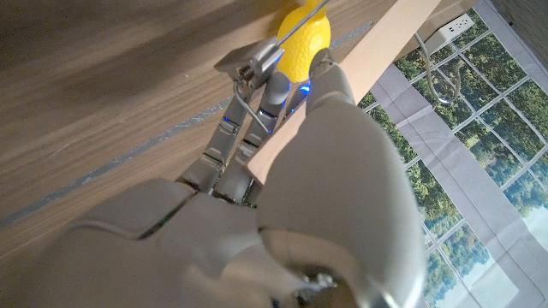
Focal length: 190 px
Assess if the surface at (52, 199) is at a larger distance from the camera than the lemon at pixel (305, 34).
Answer:
yes
Tell which is farther away: the surface at (165, 176) or the surface at (492, 169).
Answer:
the surface at (492, 169)
The surface at (146, 52) vs the surface at (194, 121), which is nearer the lens?
Answer:
the surface at (146, 52)
Estimate the distance between the camera and the surface at (197, 95). Give it in centimeters.
Answer:
approximately 23.7 cm
